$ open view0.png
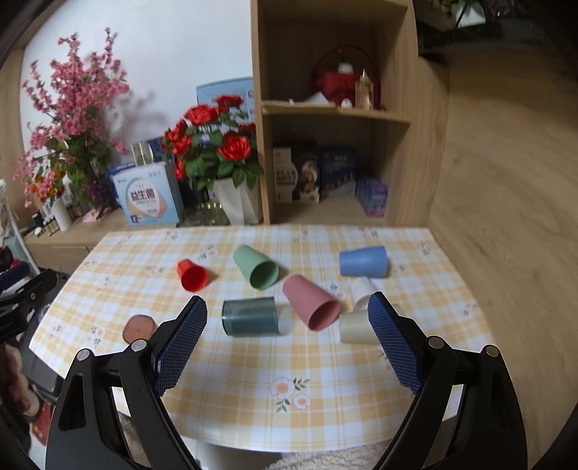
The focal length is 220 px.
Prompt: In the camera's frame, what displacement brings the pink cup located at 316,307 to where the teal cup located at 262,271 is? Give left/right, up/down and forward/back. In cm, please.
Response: left: 10.3 cm, up: 3.9 cm, forward: 14.8 cm

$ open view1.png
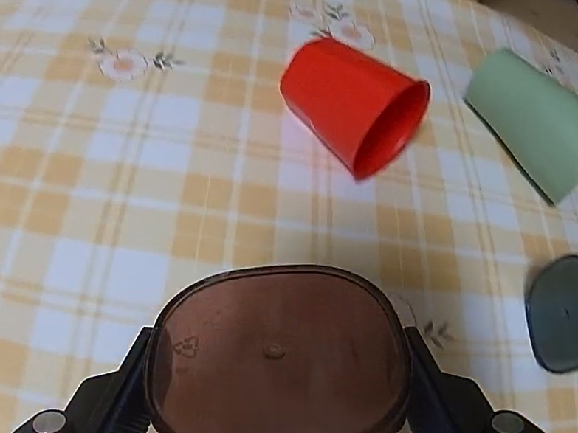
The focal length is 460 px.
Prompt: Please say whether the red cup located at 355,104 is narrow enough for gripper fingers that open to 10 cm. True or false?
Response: true

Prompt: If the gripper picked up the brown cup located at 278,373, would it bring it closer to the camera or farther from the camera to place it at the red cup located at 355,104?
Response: farther

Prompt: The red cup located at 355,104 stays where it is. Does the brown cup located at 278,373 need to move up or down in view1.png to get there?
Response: up

